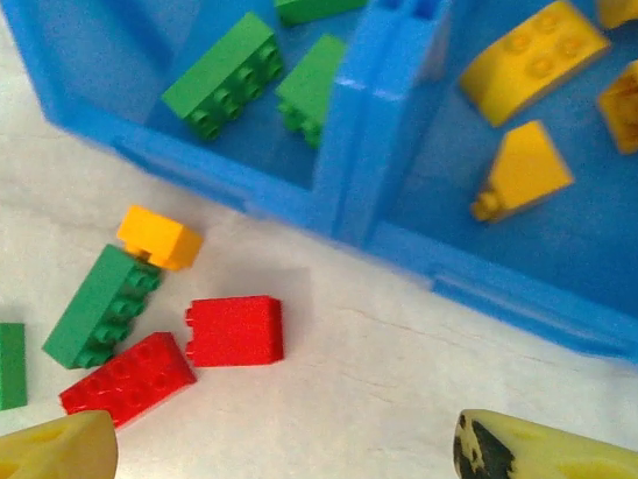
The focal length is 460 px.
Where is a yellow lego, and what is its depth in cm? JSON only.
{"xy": [547, 48], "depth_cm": 21.0}
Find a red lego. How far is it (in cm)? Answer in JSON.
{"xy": [238, 331], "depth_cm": 21.0}
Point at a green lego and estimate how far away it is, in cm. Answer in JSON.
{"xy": [229, 75], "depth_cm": 22.8}
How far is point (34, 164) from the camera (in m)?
0.285
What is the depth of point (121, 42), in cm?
22.7
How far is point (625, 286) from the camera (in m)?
0.209
